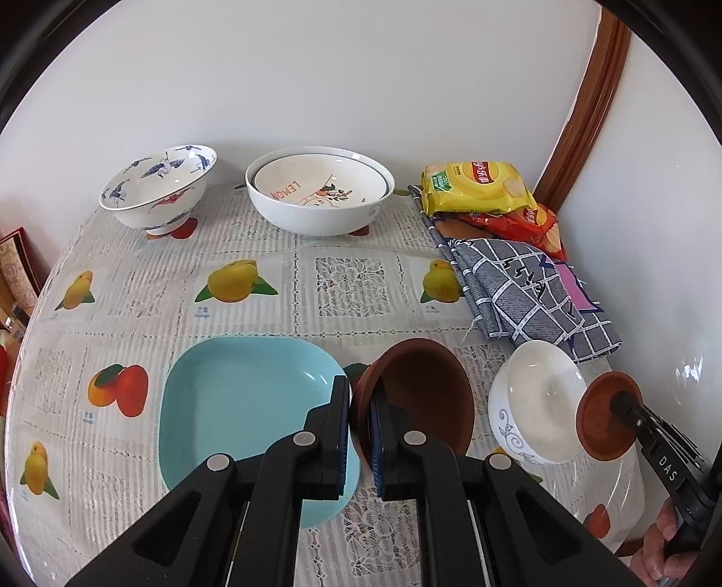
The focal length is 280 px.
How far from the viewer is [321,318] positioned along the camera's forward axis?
10.82 inches

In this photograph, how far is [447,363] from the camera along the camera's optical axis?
0.129 metres

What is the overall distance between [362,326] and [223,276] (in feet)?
0.520

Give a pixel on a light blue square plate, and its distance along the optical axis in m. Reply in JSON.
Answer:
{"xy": [244, 407], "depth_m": 0.200}

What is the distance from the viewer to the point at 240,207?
0.366 m

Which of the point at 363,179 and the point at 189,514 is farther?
the point at 363,179

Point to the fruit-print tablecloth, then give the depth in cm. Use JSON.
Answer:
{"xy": [343, 280], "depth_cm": 30.6}

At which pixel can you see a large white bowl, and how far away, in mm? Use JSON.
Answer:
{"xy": [316, 212], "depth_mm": 276}

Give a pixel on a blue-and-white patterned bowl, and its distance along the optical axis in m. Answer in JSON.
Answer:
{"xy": [158, 185], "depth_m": 0.323}

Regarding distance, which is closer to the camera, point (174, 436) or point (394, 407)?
point (394, 407)

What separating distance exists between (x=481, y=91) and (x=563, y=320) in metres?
0.408

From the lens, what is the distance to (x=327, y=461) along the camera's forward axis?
0.071m

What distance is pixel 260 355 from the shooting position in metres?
0.212

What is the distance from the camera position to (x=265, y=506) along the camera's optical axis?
5.0cm

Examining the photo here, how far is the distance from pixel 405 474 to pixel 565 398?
10.10 inches

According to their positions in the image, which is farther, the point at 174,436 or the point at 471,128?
the point at 471,128

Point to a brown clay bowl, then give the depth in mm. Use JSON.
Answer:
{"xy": [420, 398], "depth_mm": 137}

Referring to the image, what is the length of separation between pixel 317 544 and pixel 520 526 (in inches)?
7.14

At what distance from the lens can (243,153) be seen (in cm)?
37.5

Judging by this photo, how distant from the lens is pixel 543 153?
44.2 cm

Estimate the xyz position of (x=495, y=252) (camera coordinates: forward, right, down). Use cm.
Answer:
(32.9, 18.3, -8.2)

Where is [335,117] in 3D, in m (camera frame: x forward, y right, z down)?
(0.361, -0.033, -0.314)
